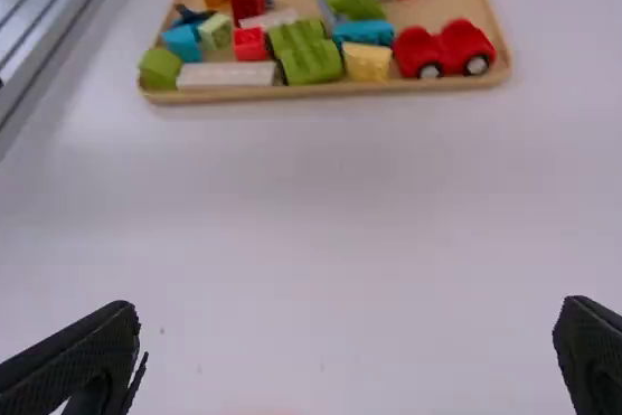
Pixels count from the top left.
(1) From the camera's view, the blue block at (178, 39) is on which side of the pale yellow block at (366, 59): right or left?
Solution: left
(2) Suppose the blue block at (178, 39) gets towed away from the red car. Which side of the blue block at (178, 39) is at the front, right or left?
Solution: left
